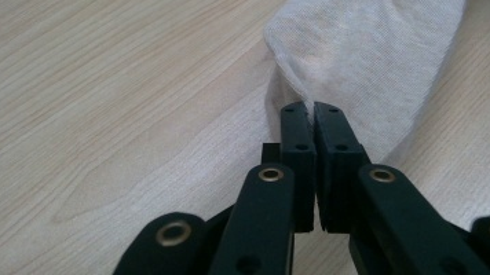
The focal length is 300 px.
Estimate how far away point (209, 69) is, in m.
0.172
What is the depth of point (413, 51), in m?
0.159
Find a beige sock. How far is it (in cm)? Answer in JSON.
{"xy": [364, 26], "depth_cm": 16.4}
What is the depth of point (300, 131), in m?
0.090
